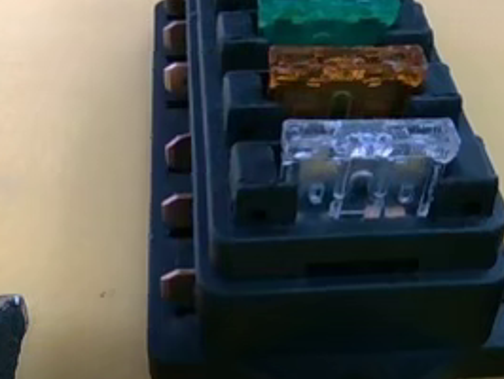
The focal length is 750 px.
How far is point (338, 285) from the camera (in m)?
0.091
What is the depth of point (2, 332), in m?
0.100
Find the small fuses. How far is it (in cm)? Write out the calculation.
Position in the image: (330, 19)
Endpoints: (258, 16), (398, 16)
Apparent size = 398 - 258 = 140 px
True size: about 2.1 cm
Depth = focal length * true size / apparent size = 750 * 2.1 / 140 = 11.2 cm
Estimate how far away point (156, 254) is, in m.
0.109
